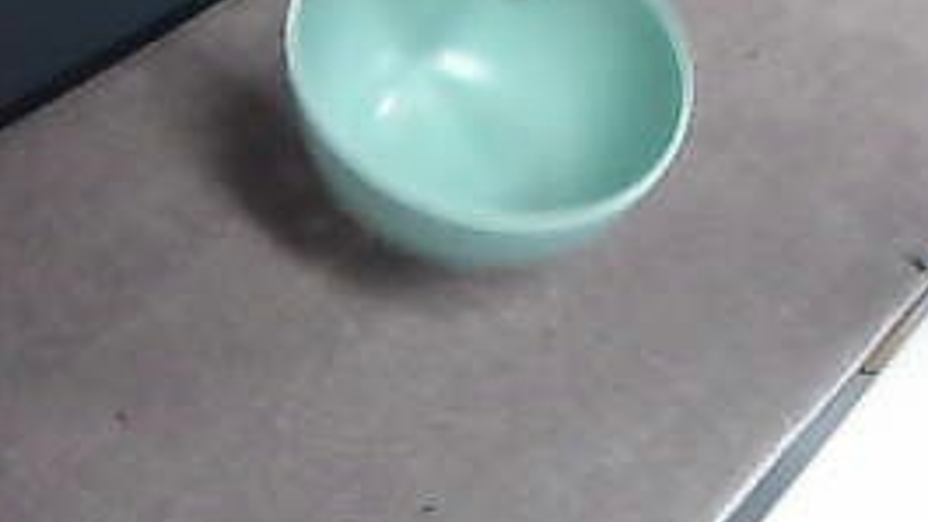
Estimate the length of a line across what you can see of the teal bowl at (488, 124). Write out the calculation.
True size ≈ 12.6 cm
Edge pixels: (287, 22), (670, 157)
Apparent size = sqrt((670 - 287)^2 + (157 - 22)^2) = 406 px
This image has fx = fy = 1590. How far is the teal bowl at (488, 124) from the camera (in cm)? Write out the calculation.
Depth = focal length * true size / apparent size = 1590 * 12.6 / 406 = 49.3 cm
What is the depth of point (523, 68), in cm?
54.4
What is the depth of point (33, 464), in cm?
44.7
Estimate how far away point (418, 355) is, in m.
0.50
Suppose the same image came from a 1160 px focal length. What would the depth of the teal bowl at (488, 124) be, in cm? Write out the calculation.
Depth = focal length * true size / apparent size = 1160 * 12.6 / 406 = 36.0 cm
